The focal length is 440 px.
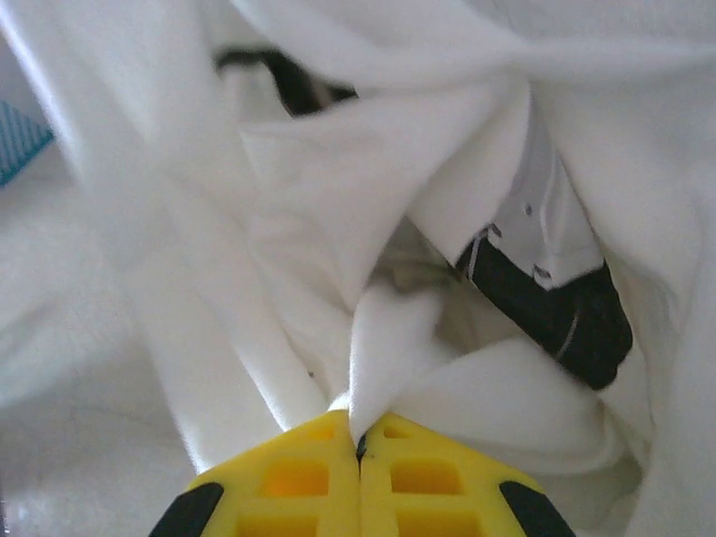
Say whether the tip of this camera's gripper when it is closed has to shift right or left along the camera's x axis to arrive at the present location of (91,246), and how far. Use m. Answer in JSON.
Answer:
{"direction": "left", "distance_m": 0.230}

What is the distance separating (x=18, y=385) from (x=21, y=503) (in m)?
0.094

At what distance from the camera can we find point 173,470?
258mm

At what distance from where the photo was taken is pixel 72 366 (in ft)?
1.080

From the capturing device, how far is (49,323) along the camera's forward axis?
1.182ft

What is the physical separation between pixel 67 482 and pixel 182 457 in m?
0.095

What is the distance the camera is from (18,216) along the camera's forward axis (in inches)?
17.85

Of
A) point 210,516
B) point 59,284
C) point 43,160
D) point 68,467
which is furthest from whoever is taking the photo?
point 43,160

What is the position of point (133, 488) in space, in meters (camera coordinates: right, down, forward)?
(-0.133, 0.133, 0.264)

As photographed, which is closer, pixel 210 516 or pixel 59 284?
pixel 210 516

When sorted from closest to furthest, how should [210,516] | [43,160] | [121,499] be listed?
[210,516] < [121,499] < [43,160]

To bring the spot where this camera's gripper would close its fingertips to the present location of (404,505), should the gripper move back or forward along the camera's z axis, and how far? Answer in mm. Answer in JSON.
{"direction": "back", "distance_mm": 33}

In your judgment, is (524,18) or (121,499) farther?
(524,18)

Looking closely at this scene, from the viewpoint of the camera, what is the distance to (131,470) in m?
0.270

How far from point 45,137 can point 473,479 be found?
64.2cm

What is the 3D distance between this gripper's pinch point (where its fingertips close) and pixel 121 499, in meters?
0.246

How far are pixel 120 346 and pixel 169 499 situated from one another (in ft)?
0.392

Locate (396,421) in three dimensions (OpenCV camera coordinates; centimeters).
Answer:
(0.8, 2.9, 8.4)

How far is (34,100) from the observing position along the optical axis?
504 millimetres

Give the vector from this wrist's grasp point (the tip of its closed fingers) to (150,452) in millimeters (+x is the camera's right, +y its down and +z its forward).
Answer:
(-127, 78, 177)

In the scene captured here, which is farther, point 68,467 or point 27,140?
point 27,140

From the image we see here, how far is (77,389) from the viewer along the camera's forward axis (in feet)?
1.040

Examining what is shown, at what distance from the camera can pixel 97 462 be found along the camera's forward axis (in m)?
0.283

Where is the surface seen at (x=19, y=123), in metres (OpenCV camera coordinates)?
(-0.390, -0.171, 0.509)

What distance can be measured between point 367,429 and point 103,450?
27.8 cm

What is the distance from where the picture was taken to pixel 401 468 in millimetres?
71

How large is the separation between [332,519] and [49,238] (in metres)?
0.460
